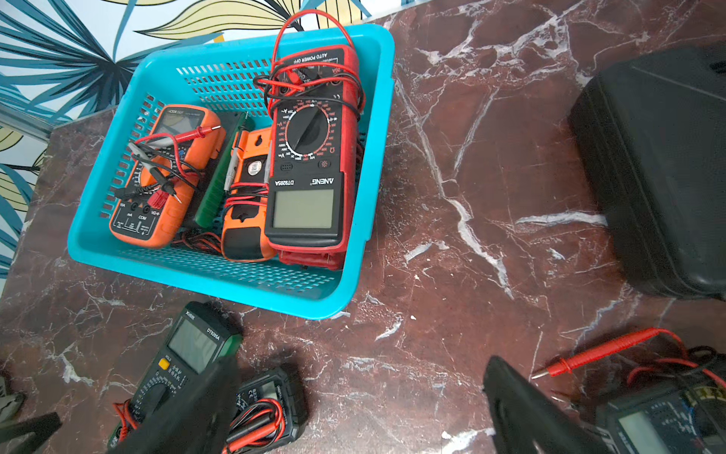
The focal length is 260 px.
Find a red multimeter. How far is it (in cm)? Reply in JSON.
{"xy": [311, 199], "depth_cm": 23.6}
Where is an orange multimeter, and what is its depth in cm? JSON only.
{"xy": [245, 243], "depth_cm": 29.7}
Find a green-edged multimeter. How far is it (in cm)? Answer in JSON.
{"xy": [202, 338], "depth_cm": 30.5}
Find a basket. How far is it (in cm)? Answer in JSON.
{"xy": [205, 74], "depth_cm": 34.1}
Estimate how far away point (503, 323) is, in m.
0.250
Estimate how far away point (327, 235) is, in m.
0.225
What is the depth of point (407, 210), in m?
0.304
